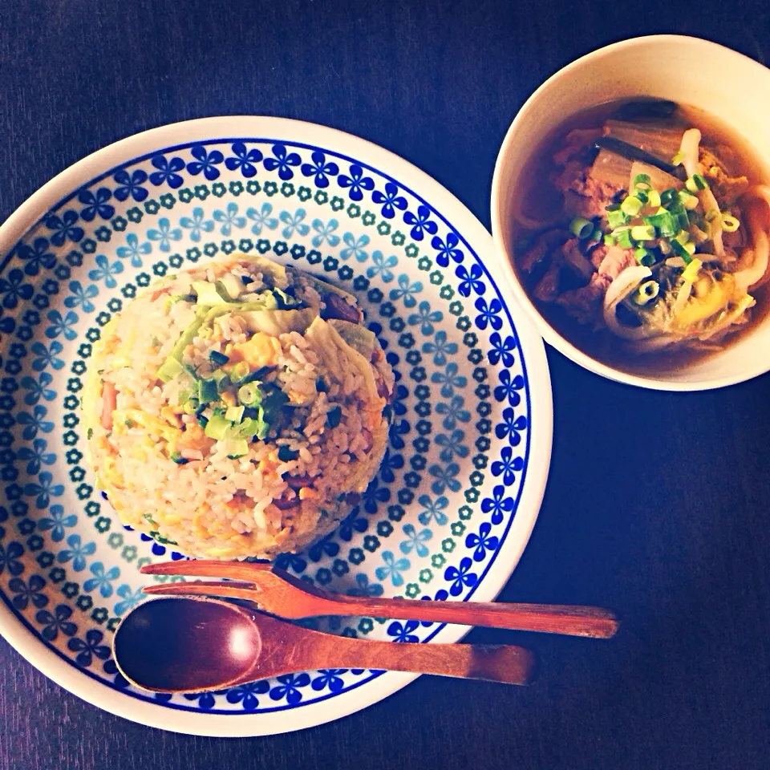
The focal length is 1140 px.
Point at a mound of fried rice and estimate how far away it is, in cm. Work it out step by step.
Location: (236, 408)
Edges: (96, 473), (378, 346)
Apparent size = sqrt((378 - 96)^2 + (473 - 346)^2) = 309 px
Physical size: about 12.4 cm
Distance = focal length * physical size / apparent size = 1140 * 12.4 / 309 = 45.7 cm
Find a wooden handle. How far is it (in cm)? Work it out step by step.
Location: (486, 615)
Edges: (318, 608), (616, 625)
Apparent size = sqrt((616 - 318)^2 + (625 - 608)^2) = 298 px
Physical size: about 12.2 cm
Distance = focal length * physical size / apparent size = 1140 * 12.2 / 298 = 46.7 cm
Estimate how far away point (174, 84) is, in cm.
51.9
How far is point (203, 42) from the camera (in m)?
0.522
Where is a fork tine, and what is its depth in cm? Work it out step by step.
Location: (208, 569)
Edges: (141, 569), (271, 569)
Apparent size = 271 - 141 = 130 px
Physical size: about 5.4 cm
Distance = focal length * physical size / apparent size = 1140 * 5.4 / 130 = 47.4 cm
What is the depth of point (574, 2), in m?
0.520
